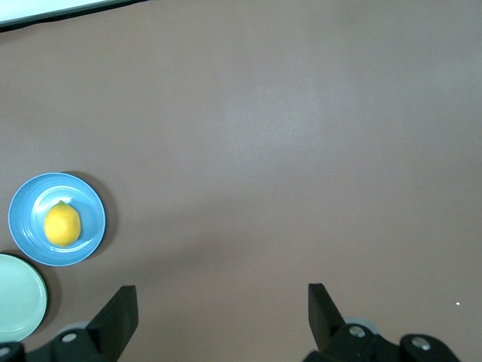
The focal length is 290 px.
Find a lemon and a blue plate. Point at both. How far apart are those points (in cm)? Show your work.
Lemon: at (62, 220), depth ≈ 56.6 cm
Blue plate: at (42, 191), depth ≈ 60.6 cm
Difference across the image ≈ 8.7 cm
Depth difference = 60.6 − 56.6 = 4.0 cm
Total distance = √(difference across the image² + depth difference²) = √(8.7² + 4.0²) = 9.6 cm
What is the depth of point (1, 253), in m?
0.624
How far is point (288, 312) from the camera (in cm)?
65.1
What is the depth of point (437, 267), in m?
0.655
